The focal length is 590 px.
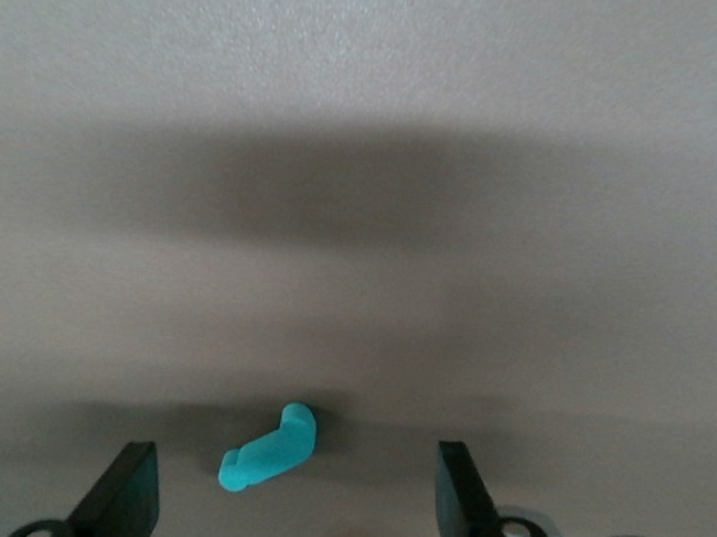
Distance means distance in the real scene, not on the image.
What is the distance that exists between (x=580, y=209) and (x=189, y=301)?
112 millimetres

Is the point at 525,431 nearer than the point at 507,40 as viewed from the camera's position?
No

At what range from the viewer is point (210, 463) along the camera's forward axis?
0.183 meters

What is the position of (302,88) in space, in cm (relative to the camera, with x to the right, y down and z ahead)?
(-1.5, -4.6, 15.0)

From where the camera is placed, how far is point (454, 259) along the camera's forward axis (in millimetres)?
166

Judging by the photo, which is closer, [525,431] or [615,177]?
[615,177]

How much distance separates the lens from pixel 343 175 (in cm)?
15.7

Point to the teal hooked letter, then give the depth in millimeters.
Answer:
(268, 448), 173 millimeters

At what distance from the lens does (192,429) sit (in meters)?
0.179

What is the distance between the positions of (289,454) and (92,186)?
94 millimetres

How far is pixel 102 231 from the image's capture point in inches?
6.24

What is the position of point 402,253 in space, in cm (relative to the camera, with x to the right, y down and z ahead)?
(1.2, -0.4, 16.5)

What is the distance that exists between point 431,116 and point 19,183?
0.112 meters

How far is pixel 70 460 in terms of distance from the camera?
0.180 metres

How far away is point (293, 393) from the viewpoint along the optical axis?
0.177 metres

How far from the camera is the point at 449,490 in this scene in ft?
0.447

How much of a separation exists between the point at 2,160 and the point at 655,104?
0.569 feet
